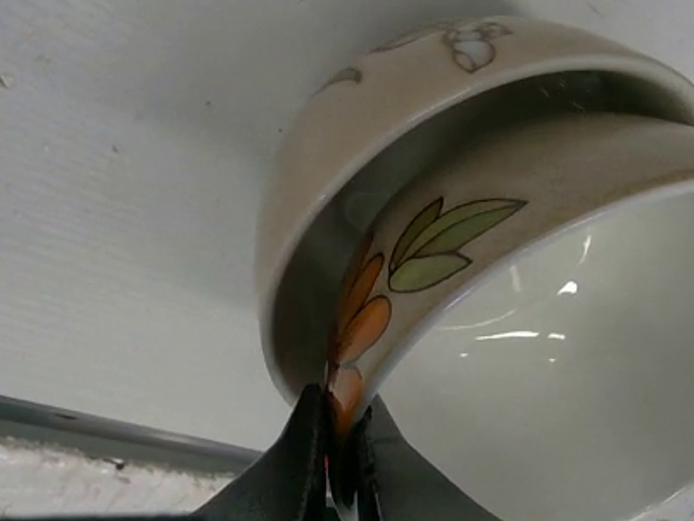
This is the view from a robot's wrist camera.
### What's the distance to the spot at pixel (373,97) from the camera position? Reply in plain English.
The distance from the camera to the spot at pixel (373,97) is 5 inches.

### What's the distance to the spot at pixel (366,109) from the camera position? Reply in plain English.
The distance from the camera to the spot at pixel (366,109) is 5 inches.

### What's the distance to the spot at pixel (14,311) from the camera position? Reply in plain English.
The distance from the camera to the spot at pixel (14,311) is 8 inches.

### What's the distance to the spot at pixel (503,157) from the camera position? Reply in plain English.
The distance from the camera to the spot at pixel (503,157) is 5 inches.

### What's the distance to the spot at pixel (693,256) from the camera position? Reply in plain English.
The distance from the camera to the spot at pixel (693,256) is 7 inches.

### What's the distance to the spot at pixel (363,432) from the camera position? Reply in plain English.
The distance from the camera to the spot at pixel (363,432) is 4 inches.

